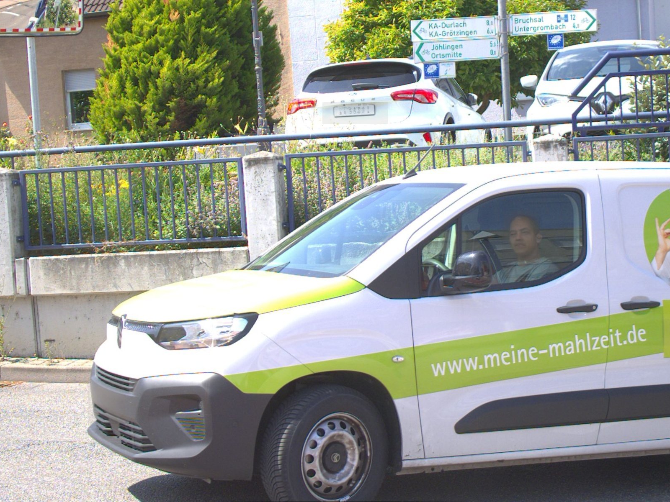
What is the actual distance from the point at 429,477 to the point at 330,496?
80cm

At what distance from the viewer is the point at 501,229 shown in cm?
732

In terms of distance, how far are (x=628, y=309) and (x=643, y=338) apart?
0.18m

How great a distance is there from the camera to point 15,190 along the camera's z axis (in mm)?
13260

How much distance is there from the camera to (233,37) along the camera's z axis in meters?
29.0

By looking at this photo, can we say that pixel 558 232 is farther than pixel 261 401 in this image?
Yes

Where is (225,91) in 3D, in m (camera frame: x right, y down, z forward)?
(-2.18, -3.15, 28.51)

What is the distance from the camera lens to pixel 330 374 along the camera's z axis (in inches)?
271

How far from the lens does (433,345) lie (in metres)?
7.11

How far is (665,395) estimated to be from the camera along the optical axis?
7536mm

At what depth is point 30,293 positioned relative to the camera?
43.7 ft

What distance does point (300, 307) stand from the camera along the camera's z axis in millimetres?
6926

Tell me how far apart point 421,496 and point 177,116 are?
2217 centimetres

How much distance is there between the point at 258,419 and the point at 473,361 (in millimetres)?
1143

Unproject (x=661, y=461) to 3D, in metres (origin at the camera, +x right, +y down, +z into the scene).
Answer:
(1.73, 1.11, 7.63)

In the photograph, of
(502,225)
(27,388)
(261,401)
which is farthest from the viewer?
(27,388)

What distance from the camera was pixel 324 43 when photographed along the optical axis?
3347 centimetres

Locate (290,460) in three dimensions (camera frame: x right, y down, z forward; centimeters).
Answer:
(-21, 101, 693)

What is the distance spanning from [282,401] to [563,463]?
158 cm

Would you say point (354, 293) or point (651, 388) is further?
point (651, 388)

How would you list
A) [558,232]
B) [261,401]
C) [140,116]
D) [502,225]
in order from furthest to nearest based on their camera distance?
[140,116] > [558,232] > [502,225] > [261,401]

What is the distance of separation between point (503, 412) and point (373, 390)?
0.70 meters
